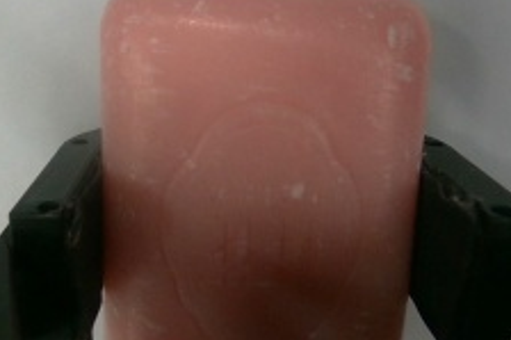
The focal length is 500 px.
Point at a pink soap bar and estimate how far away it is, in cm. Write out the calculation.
Location: (265, 78)
Endpoints: (106, 200), (414, 200)
Span in the image = 414 - 106 = 308 px
Physical span ~ 4.4 cm
Distance = focal length * physical span / span in the image = 500 * 4.4 / 308 = 7.1 cm
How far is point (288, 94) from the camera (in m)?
0.066
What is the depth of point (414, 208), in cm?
7.2
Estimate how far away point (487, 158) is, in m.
0.107
